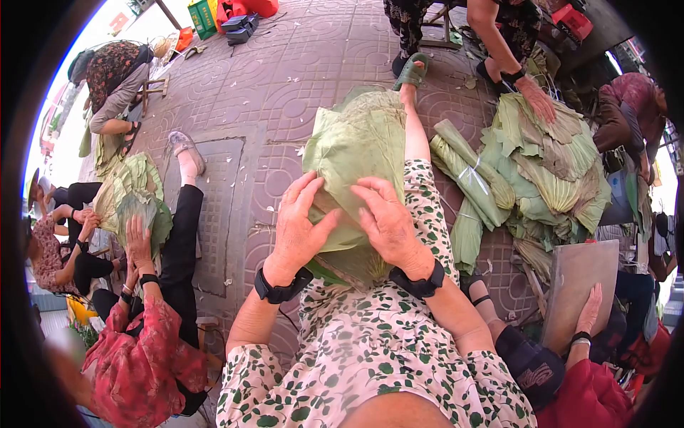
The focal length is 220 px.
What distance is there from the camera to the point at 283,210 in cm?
31.0

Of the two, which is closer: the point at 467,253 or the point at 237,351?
the point at 237,351

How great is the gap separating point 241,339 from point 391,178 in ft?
1.196

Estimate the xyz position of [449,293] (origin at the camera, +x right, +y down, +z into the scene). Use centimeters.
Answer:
(14.3, 11.0, 31.5)

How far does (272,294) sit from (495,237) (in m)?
0.782

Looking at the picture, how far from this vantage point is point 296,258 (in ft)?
0.975

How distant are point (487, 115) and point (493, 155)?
0.279m

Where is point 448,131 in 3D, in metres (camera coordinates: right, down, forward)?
(0.304, -0.310, 0.648)

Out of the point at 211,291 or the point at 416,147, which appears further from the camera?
the point at 211,291

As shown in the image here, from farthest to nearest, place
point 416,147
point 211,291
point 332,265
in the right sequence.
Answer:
point 211,291, point 416,147, point 332,265

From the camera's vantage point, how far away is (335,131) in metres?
0.332

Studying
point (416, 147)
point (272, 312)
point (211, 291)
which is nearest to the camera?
point (272, 312)

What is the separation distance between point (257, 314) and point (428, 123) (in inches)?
31.98

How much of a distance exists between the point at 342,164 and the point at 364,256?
0.159 meters

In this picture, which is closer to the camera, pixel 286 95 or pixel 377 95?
pixel 377 95

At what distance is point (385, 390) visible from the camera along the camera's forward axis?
0.172m

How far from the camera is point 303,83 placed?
2.574ft

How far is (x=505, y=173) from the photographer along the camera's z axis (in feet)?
2.125

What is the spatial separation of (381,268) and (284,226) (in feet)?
0.615

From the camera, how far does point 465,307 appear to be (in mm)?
309

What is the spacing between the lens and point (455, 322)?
1.006ft

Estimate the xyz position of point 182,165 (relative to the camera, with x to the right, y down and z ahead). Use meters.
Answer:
(-0.680, -0.226, 0.627)

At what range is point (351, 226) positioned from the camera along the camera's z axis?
0.362m
